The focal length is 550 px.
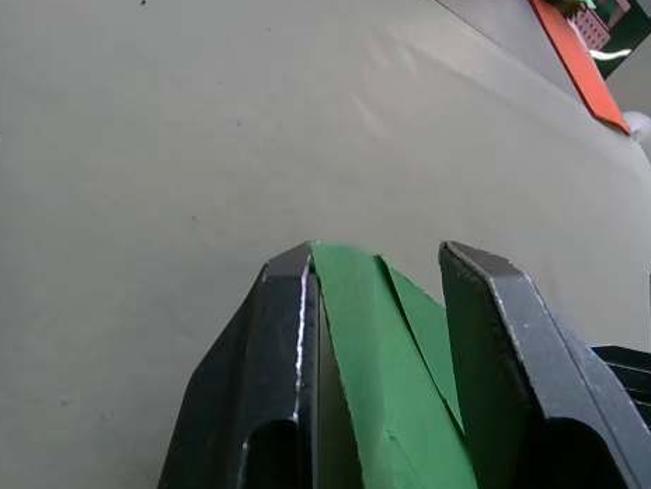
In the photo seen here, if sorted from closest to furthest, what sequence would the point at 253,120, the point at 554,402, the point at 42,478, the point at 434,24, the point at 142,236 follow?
1. the point at 554,402
2. the point at 42,478
3. the point at 142,236
4. the point at 253,120
5. the point at 434,24

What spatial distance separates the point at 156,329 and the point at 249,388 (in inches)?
1.98

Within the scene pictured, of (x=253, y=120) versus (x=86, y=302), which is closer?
(x=86, y=302)

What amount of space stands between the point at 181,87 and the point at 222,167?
2.4cm

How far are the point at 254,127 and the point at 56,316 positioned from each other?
8.0cm

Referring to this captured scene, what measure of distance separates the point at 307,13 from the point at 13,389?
17.0 centimetres

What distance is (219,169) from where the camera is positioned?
0.457 feet

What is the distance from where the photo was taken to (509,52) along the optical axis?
410 mm

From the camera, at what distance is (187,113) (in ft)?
0.459

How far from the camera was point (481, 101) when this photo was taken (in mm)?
308

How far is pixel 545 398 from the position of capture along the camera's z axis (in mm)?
60

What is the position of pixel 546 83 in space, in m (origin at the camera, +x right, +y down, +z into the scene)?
(0.186, -0.135, 0.457)

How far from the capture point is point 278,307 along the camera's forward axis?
0.240ft

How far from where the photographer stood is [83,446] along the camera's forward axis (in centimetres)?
8.9

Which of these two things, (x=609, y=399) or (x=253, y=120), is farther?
(x=253, y=120)

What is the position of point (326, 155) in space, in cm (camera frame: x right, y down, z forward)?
(0.0, -2.8, 17.6)

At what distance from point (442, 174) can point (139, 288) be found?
152 mm

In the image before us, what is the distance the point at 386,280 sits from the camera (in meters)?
0.143

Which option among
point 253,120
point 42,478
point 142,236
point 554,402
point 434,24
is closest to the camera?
point 554,402

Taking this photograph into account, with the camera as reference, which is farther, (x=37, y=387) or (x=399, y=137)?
(x=399, y=137)

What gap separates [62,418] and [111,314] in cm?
2.0

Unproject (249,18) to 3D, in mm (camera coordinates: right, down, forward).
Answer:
(-25, -73, 178)

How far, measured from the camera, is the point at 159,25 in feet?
0.479
